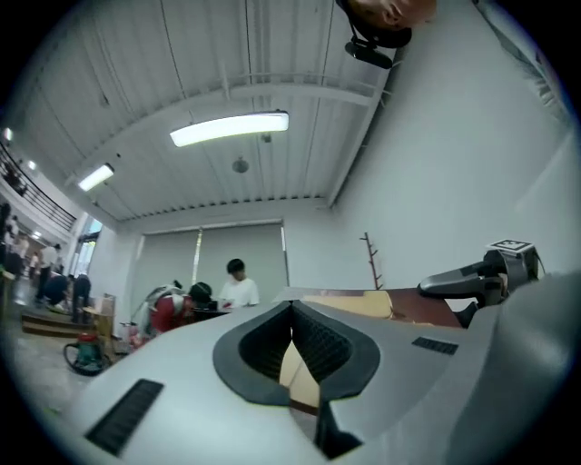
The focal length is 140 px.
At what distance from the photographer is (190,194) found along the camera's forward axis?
2084 millimetres

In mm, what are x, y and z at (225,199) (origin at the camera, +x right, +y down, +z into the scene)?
(-1179, -629, 2339)

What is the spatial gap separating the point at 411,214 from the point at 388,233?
38.8 cm

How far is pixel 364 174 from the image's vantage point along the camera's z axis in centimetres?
171.0

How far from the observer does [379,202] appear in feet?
4.95

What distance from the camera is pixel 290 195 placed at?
247.7 centimetres

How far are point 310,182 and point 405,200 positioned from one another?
4.829 ft

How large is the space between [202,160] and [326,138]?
1697 millimetres

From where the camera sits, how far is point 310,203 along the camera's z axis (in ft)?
9.04

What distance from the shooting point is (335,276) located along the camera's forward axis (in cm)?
232.0

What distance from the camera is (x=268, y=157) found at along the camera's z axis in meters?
1.73

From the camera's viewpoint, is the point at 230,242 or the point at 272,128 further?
the point at 230,242

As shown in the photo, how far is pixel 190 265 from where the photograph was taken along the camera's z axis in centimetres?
269.8

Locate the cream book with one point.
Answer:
(299, 372)

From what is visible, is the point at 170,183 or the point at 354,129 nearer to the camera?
the point at 354,129

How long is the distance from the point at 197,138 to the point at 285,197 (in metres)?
1.72

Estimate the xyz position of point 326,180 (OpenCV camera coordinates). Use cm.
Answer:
(62.2, -91.6, 222.0)
